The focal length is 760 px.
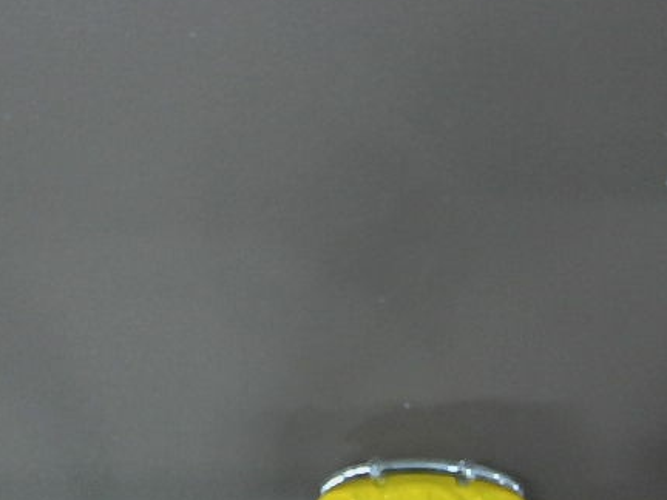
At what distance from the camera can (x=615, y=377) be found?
0.156 m

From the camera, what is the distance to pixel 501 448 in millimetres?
162

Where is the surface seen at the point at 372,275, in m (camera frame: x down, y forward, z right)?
(0.005, 0.159, 0.008)

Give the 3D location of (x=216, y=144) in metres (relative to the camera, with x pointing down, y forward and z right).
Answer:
(-0.022, 0.159, -0.024)

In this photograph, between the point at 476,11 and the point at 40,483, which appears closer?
the point at 476,11

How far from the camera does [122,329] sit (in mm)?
169

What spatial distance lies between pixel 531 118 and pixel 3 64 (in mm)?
110

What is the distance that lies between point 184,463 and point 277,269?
0.167ft

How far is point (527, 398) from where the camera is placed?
0.160 meters

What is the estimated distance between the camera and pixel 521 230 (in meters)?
0.153

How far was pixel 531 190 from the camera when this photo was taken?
15.2 centimetres

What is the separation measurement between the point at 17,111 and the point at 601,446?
0.144m

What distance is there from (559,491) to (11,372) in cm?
12.6

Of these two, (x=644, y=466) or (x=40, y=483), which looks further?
(x=40, y=483)

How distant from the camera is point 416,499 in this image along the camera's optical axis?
14.9 cm

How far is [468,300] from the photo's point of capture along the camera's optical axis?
0.157 m

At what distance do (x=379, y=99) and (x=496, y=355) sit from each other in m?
0.059

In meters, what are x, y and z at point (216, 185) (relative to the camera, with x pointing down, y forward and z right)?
(-0.013, 0.160, -0.024)

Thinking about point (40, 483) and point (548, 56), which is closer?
point (548, 56)

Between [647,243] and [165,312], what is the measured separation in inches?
4.05

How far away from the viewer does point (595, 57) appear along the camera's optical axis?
14.6 cm
